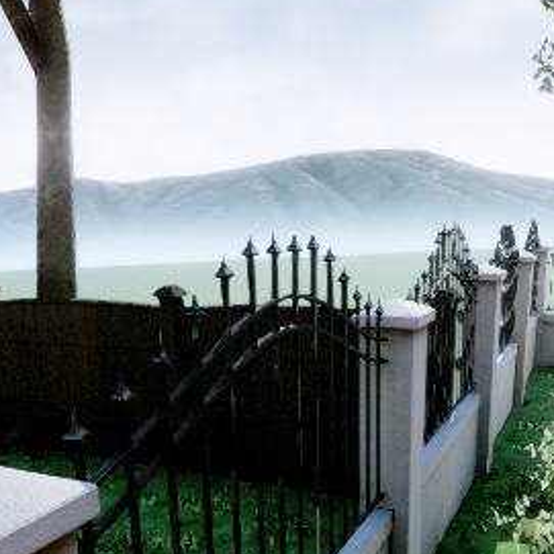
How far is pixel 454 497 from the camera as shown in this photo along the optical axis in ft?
20.5

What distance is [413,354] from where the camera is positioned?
409cm

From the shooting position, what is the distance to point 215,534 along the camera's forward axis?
6004 millimetres

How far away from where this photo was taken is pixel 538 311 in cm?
1310

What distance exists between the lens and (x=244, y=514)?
645cm

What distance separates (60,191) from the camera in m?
9.02

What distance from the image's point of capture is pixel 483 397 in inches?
284

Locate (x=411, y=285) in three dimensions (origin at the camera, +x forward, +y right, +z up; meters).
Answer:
(34.29, 6.97, -0.62)

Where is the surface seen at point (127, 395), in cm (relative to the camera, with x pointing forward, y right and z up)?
(185, -43, -35)

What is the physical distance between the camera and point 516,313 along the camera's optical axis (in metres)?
10.2

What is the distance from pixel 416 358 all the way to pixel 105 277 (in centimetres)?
4507

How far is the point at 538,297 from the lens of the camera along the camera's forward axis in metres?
13.1

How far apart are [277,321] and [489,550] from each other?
4065 millimetres

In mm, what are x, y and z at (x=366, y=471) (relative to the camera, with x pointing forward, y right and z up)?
(3891, 558, -1206)
